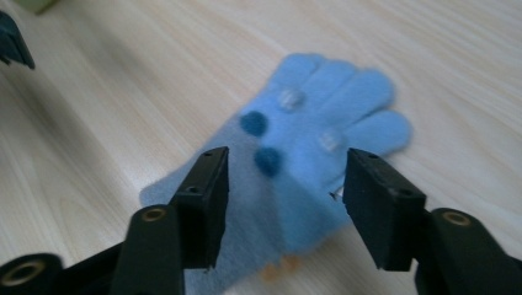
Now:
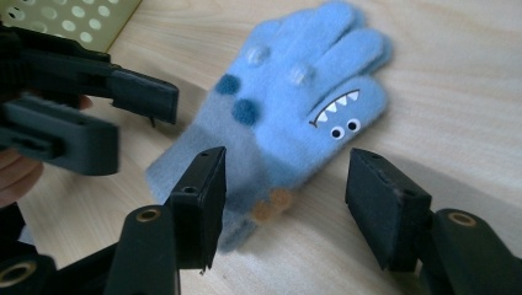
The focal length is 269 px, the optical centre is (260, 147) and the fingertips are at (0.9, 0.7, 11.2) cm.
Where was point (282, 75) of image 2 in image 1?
[313, 133]
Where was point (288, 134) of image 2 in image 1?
[309, 198]
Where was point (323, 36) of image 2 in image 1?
[359, 105]
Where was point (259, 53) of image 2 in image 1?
[294, 100]
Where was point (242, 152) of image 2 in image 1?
[256, 201]
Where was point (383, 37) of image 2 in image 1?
[408, 127]
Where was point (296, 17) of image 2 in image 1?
[334, 68]
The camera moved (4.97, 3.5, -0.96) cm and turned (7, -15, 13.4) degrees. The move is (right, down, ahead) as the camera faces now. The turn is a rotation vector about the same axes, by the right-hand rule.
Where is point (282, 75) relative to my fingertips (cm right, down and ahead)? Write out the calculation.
In image 1: (313, 133)
Lens distortion: small
Corrected for the turn = (313, 133) rotated by (-7, 15, -13.4) degrees = (390, 144)
Disparity in x = 390 - 282 = 108 px
Pixels from centre = 390 - 260 = 130 px
Depth = (focal length × move right - pixels from centre × move ahead) / disparity = (269 × 4.97 - 130 × (-0.96)) / 108 = (1336.93 - (-124.8)) / 108 = 1461.73 / 108 = 13.5 cm
Right of the camera = (x - centre x) × depth / focal length = (282 - 260) × 13.5 / 269 = 1.1 cm
Down from the camera = (y - centre y) × depth / focal length = (75 - 147) × 13.5 / 269 = -3.6 cm
Offset = (right, down, depth) - fingertips = (1.1, -3.6, 13.5) - (0.9, 0.7, 11.2) = (0.2, -4.3, 2.3) cm
Between the fingers? no
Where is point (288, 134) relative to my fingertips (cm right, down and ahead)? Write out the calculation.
In image 1: (309, 198)
Lens distortion: small
Corrected for the turn = (309, 198) rotated by (-7, 15, -13.4) degrees = (406, 216)
Disparity in x = 406 - 288 = 118 px
Pixels from centre = 406 - 260 = 146 px
Depth = (focal length × move right - pixels from centre × move ahead) / disparity = (269 × 4.97 - 146 × (-0.96)) / 118 = (1336.93 - (-140.16)) / 118 = 1477.09 / 118 = 12.5 cm
Right of the camera = (x - centre x) × depth / focal length = (288 - 260) × 12.5 / 269 = 1.3 cm
Down from the camera = (y - centre y) × depth / focal length = (134 - 147) × 12.5 / 269 = -0.6 cm
Offset = (right, down, depth) - fingertips = (1.3, -0.6, 12.5) - (0.9, 0.7, 11.2) = (0.4, -1.3, 1.3) cm
Between the fingers? no
